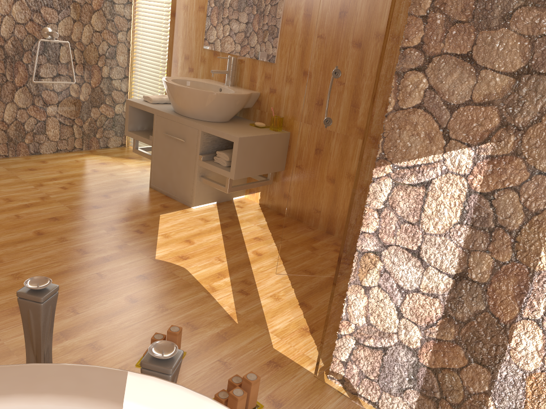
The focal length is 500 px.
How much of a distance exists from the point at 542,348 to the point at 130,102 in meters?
3.06

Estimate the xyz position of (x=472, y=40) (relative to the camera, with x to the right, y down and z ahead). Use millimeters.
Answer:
(531, -436, 1325)

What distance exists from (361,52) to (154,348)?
1.62 meters

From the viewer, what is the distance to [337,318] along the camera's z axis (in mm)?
1773

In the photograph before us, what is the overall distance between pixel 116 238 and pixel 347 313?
153 cm

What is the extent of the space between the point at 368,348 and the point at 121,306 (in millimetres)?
1073

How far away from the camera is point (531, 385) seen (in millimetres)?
1378

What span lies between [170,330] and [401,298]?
836 mm

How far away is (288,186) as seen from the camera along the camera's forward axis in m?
3.43

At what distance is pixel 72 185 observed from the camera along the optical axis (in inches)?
135

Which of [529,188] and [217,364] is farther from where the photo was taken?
[217,364]

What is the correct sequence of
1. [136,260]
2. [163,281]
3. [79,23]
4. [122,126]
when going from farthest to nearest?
[122,126] → [79,23] → [136,260] → [163,281]

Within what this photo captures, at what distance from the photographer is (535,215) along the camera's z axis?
1299 millimetres

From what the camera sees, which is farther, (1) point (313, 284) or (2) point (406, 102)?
(1) point (313, 284)

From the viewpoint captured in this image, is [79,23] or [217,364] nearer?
[217,364]

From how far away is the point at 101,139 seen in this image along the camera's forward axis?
4309 mm

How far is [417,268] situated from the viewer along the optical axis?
5.05 ft

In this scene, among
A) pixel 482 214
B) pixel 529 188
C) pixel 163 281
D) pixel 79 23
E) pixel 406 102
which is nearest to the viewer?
pixel 529 188

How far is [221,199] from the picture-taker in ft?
11.6

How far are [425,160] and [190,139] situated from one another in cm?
205

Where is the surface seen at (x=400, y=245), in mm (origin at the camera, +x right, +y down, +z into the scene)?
(400, 127, 1565)

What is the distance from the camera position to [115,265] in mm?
2479

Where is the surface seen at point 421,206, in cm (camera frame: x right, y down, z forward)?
(45, 1, 150)
